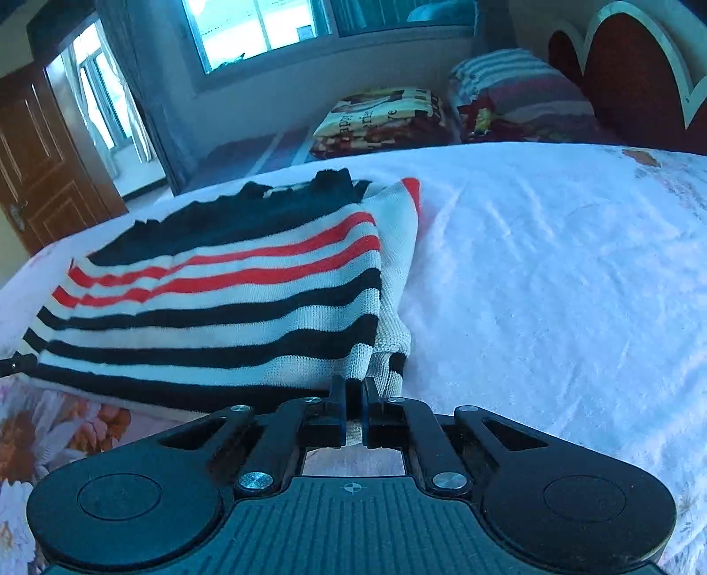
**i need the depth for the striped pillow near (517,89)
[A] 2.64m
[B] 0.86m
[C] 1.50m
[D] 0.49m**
B

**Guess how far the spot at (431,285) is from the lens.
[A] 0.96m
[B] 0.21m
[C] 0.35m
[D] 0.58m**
B

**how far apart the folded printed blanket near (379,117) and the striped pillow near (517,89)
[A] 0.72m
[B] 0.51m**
B

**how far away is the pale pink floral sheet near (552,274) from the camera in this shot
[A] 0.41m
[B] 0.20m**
B

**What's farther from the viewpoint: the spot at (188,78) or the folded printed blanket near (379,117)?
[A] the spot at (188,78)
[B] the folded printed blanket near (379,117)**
A

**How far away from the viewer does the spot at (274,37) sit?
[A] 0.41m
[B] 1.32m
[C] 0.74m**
B

